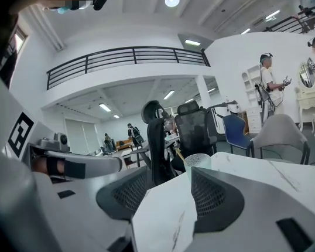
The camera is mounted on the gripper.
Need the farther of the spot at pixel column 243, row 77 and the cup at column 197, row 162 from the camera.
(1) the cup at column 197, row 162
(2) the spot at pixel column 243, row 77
2
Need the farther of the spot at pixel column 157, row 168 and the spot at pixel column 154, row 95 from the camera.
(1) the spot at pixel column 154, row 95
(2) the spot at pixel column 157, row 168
1
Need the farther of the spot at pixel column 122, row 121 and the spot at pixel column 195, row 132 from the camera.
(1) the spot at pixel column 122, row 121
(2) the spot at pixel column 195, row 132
1
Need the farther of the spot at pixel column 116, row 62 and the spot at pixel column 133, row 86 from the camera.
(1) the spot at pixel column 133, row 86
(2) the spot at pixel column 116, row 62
1
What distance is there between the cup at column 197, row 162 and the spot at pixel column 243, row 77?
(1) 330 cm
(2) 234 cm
1
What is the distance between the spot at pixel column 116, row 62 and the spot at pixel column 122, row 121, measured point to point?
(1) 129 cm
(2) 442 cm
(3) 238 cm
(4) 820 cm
2
